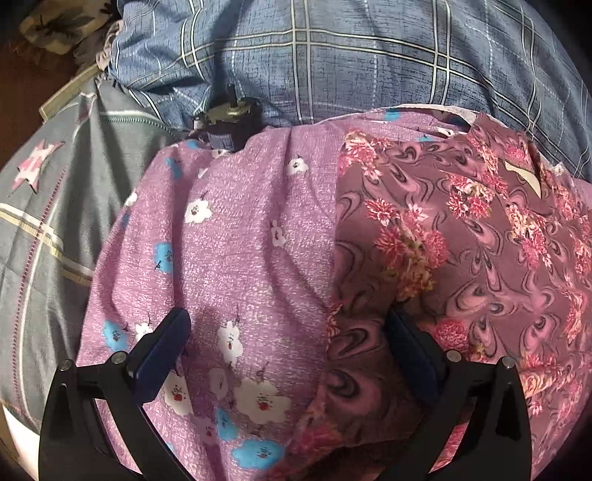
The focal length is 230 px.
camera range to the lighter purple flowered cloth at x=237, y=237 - 13.7 cm
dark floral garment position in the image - x=463, y=229
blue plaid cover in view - Yes
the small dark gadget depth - 21.5 cm
